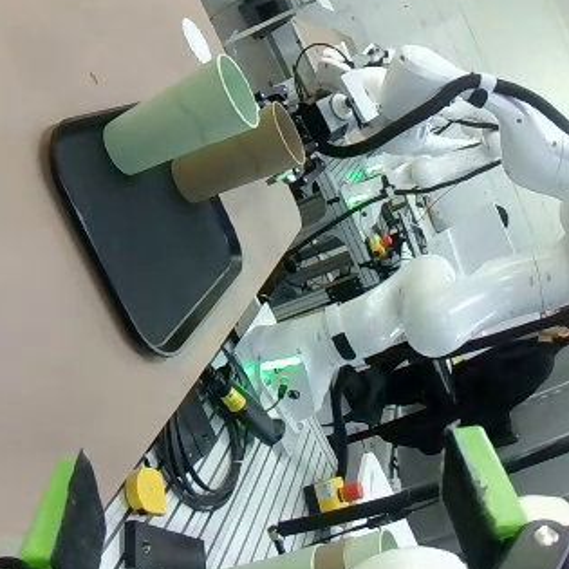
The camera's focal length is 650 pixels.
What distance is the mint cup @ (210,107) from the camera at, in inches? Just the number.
25
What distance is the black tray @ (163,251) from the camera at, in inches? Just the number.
29
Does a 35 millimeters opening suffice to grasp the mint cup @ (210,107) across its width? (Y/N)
N.
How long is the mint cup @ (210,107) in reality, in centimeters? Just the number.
17
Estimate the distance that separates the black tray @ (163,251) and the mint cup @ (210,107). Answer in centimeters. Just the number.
18
